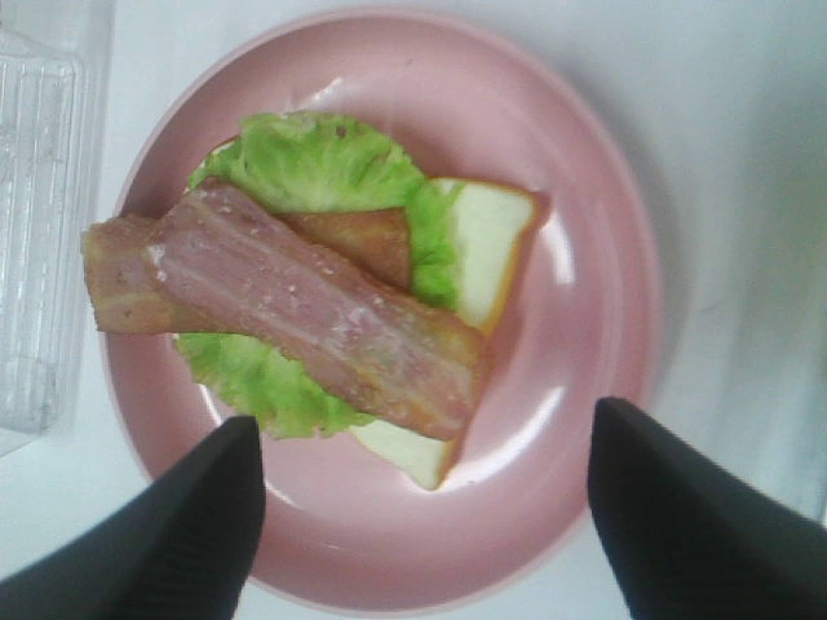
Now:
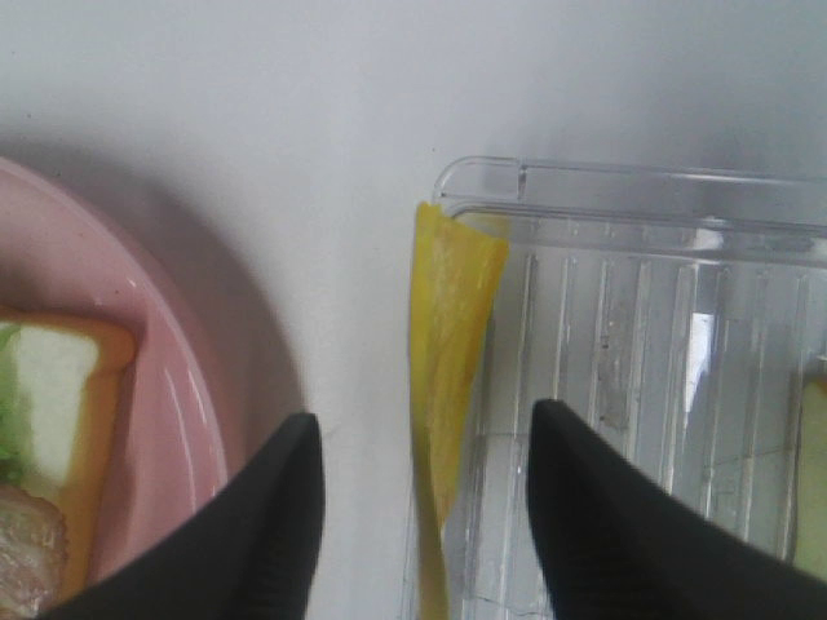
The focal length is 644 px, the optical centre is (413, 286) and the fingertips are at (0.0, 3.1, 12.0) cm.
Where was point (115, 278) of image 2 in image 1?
[533, 153]
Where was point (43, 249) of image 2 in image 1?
[465, 125]
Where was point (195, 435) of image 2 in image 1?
[590, 296]
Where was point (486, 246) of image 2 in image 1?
out of view
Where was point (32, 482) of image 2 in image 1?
[462, 315]
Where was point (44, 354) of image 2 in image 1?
[483, 209]
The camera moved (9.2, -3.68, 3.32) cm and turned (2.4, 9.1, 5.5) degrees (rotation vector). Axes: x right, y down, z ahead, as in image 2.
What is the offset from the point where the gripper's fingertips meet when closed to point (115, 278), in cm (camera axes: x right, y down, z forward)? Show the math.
In image 1: (533, 153)
Lens distortion: small
Corrected for the turn = (533, 153) rotated by (-2.4, -9.1, -5.5) degrees = (417, 177)
Shift in x = 417 - 115 = 302 px
Pixels from centre = 417 - 413 = 4 px
Depth = (focal length * move right - pixels from centre * move ahead) / shift = (644 * 9.2 - 4 * 3.32) / 302 = (5924.8 - 13.28) / 302 = 5911.52 / 302 = 19.6 cm
Right of the camera = (x - centre x) * depth / focal length = (115 - 413) * 19.6 / 644 = -9.1 cm
Down from the camera = (y - centre y) * depth / focal length = (278 - 286) * 19.6 / 644 = -0.2 cm
From the fingertips = (right, down, depth) - fingertips = (-9.1, -0.2, 19.6) - (0.0, 3.1, 12.0) = (-9.1, -3.3, 7.6) cm
If I closed now, would that point be between the fingertips? no
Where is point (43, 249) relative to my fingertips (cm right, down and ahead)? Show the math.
In image 1: (465, 125)
Lens distortion: small
Corrected for the turn = (465, 125) rotated by (-2.4, -9.1, -5.5) degrees = (348, 154)
Shift in x = 348 - 43 = 305 px
Pixels from centre = 348 - 413 = -65 px
Depth = (focal length * move right - pixels from centre * move ahead) / shift = (644 * 9.2 - (-65) * 3.32) / 305 = (5924.8 - (-215.8)) / 305 = 6140.6 / 305 = 20.1 cm
Right of the camera ~ -11.4 cm
Down from the camera ~ -1.1 cm
From the fingertips = (right, down, depth) - fingertips = (-11.4, -1.1, 20.1) - (0.0, 3.1, 12.0) = (-11.4, -4.2, 8.1) cm
If I closed now, would that point be between the fingertips? no
